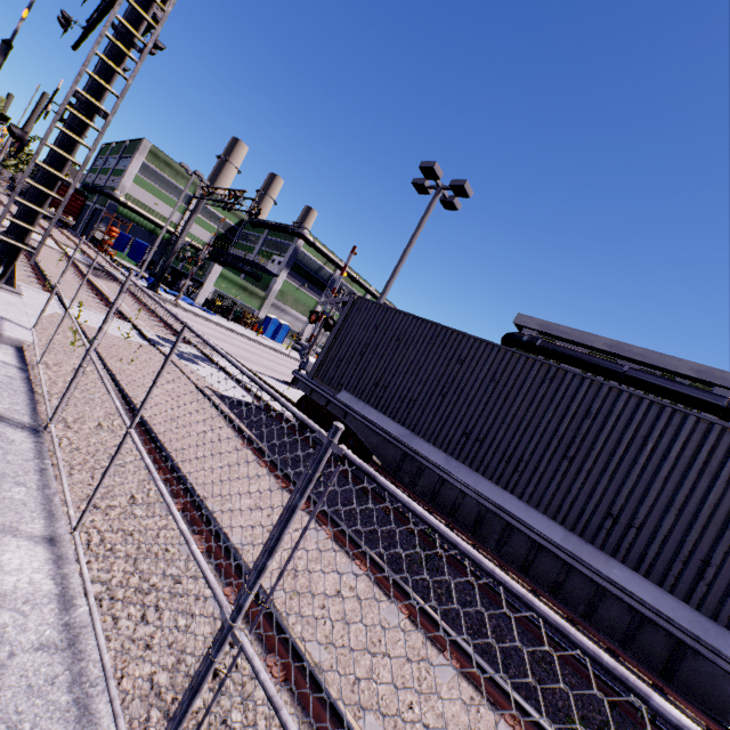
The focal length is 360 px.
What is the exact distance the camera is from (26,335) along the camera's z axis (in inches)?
269

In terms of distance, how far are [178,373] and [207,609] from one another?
24.0ft

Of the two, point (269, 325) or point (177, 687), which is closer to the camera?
point (177, 687)

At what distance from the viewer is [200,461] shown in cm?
554

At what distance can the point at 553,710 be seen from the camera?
436 centimetres

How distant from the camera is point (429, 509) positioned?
9109 millimetres

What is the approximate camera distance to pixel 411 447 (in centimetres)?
736

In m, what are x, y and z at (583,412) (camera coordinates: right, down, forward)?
(3.61, 0.78, 6.03)

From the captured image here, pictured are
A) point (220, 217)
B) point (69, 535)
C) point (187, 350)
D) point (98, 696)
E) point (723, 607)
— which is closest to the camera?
point (98, 696)

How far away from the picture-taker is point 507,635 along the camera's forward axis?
209 inches

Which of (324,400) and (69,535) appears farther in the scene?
(324,400)

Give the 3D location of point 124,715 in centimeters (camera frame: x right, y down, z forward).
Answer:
(-139, 203, 211)

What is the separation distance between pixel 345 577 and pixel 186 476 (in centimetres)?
235

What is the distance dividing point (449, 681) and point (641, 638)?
9.57ft

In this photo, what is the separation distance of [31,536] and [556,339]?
84.6ft

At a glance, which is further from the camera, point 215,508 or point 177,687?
point 215,508

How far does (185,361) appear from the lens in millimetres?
11398

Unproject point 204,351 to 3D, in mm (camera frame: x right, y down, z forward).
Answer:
(-6342, -519, 14445)

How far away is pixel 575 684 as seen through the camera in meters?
4.90

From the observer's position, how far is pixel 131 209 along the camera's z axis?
46.8 metres

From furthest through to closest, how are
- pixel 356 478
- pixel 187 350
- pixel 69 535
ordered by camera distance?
pixel 187 350 > pixel 356 478 > pixel 69 535

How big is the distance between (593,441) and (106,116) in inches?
503

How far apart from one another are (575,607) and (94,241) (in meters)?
57.3
